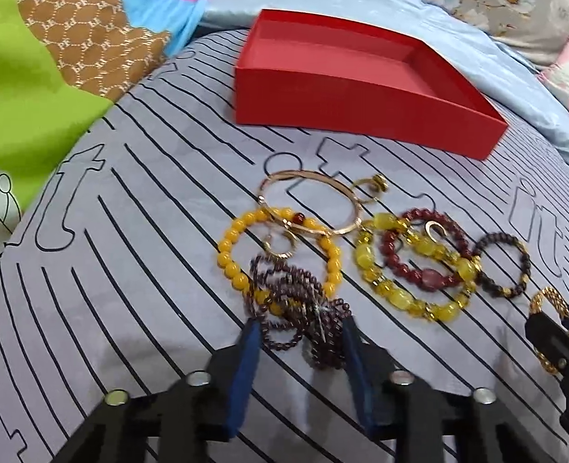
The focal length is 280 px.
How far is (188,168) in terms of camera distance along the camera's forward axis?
0.176 metres

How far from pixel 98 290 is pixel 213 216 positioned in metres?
0.077

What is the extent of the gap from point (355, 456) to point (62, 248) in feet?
0.631

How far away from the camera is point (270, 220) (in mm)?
159

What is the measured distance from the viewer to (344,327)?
0.109m

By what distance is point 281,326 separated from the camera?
0.126m

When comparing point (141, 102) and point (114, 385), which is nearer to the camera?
point (114, 385)

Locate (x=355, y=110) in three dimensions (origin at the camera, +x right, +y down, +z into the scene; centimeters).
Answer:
(5.1, -9.1, 19.4)

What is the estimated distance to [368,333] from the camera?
0.129m

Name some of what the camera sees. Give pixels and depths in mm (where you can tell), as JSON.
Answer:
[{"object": "dark garnet bead bracelet", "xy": [299, 307]}, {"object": "orange-yellow bead bracelet", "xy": [227, 260]}, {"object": "thin gold bangle", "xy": [347, 191]}, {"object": "empty red box", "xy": [358, 99], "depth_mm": 186}]

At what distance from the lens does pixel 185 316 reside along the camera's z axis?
12.4 centimetres

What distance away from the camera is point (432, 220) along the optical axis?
17.2 cm

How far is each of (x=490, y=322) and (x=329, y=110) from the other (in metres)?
0.184

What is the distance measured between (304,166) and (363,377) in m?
0.141

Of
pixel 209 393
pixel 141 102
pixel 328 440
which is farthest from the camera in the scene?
pixel 141 102

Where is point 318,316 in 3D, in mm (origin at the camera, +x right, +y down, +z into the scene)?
(15, 38, 123)

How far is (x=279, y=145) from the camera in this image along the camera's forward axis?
0.196 m
